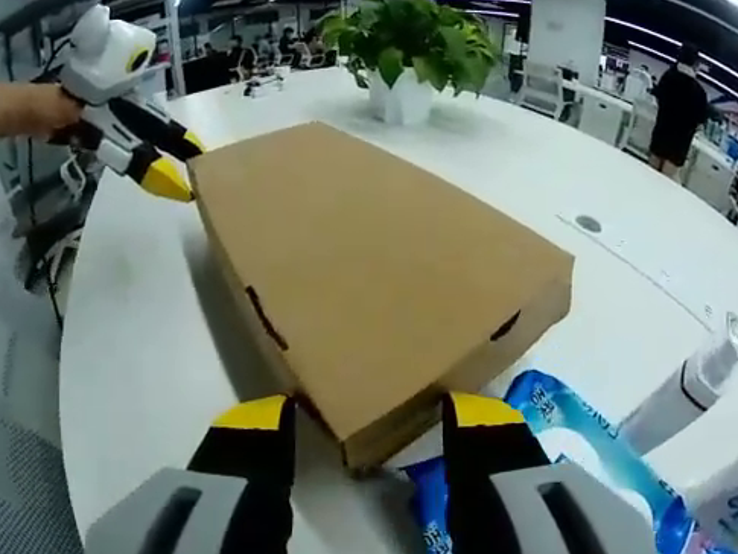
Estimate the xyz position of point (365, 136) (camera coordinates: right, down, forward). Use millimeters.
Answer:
(-5, -261, 556)

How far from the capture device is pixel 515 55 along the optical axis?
3980 millimetres

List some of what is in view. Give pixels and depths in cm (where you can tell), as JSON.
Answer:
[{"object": "shoe box", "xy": [365, 264], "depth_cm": 14.5}, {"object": "clear spray bottle", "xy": [693, 385]}]

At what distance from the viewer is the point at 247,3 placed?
14.070ft

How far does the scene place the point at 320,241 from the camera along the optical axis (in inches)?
6.27

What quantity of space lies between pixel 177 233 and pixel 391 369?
13.06 inches

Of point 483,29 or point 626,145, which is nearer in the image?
point 483,29

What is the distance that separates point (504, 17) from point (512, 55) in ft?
3.264

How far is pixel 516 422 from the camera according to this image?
8.6cm

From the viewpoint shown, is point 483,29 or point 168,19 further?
point 168,19

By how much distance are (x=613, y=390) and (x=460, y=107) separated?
2.728ft

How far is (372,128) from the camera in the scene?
597mm

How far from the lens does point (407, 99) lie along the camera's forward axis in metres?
0.580

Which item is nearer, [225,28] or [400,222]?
[400,222]

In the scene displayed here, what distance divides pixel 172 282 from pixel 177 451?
6.64 inches

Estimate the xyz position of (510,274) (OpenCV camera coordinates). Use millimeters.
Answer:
(65, 0, 138)

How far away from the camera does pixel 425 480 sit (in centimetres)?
11.8

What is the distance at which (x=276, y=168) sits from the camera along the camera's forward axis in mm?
230
